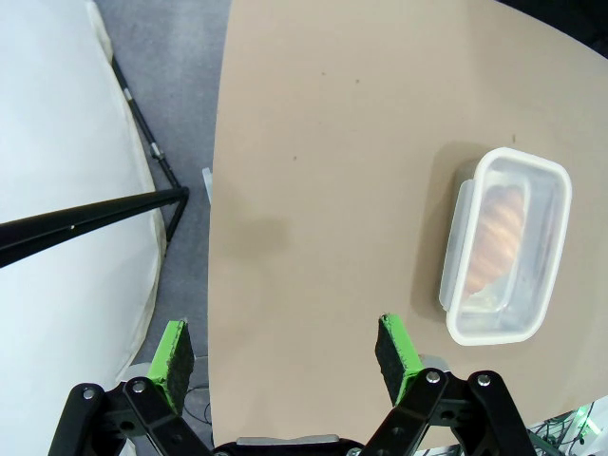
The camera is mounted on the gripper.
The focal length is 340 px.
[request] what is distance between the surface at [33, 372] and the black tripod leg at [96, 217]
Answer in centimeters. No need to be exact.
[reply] 37
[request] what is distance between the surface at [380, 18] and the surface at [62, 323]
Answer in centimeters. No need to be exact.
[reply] 78
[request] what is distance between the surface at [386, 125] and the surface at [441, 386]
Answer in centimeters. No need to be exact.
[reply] 28
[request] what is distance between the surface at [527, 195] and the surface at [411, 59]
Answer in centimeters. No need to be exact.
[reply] 19
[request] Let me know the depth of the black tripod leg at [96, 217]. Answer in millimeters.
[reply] 484
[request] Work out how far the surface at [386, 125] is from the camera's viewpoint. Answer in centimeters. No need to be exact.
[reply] 32
